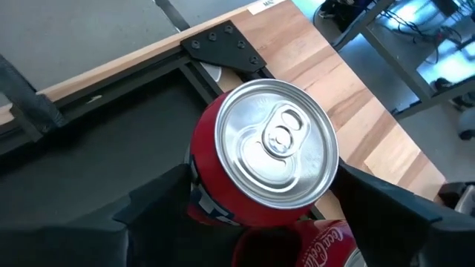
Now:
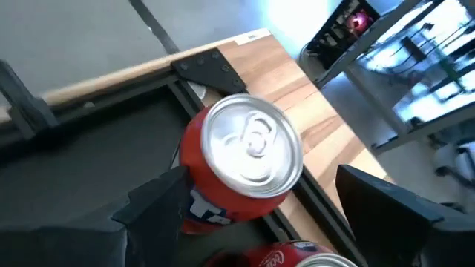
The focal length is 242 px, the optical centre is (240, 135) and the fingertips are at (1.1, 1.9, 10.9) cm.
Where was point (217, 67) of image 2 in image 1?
[232, 44]
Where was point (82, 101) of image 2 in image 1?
[89, 93]
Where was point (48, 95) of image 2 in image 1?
[51, 89]
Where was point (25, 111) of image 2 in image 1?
[29, 113]
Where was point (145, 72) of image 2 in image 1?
[153, 55]
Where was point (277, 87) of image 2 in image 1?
[299, 60]
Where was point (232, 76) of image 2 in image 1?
[250, 53]
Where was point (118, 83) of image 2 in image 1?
[125, 70]
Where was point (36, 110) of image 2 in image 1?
[40, 111]
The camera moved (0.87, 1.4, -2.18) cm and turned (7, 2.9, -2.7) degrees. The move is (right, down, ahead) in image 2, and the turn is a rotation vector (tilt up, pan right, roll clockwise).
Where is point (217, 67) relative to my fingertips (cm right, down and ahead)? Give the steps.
Match in image 1: (232, 44)
Lens distortion: small
Corrected for the turn = (232, 44) rotated by (-7, -2.9, 2.7) degrees = (224, 76)
Parallax in y = 76 - 67 = 9 px, too small to triangulate
Estimated depth ~ 27.0 cm
Right of the camera = (x - centre x) * depth / focal length = (217 - 240) * 27.0 / 242 = -2.6 cm
Down from the camera = (y - centre y) * depth / focal length = (67 - 135) * 27.0 / 242 = -7.6 cm
Offset = (right, down, depth) - fingertips = (-2.6, -7.6, 27.0) - (1.1, 1.9, 10.9) = (-3.7, -9.5, 16.1) cm
If I closed now, would that point be between the fingertips? no
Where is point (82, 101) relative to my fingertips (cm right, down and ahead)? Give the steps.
Match in image 1: (89, 93)
Lens distortion: small
Corrected for the turn = (89, 93) rotated by (-7, -2.9, 2.7) degrees = (75, 115)
Parallax in y = 115 - 101 = 14 px
Pixels from centre = 115 - 135 = -20 px
Depth = (focal length * move down - pixels from centre * move ahead) / parallax = (242 * 1.4 - (-20) * (-2.18)) / 14 = (338.8 - 43.6) / 14 = 295.2 / 14 = 21.1 cm
Right of the camera = (x - centre x) * depth / focal length = (82 - 240) * 21.1 / 242 = -13.8 cm
Down from the camera = (y - centre y) * depth / focal length = (101 - 135) * 21.1 / 242 = -3.0 cm
Offset = (right, down, depth) - fingertips = (-13.8, -3.0, 21.1) - (1.1, 1.9, 10.9) = (-14.9, -4.9, 10.2) cm
If I closed now, would that point be between the fingertips? no
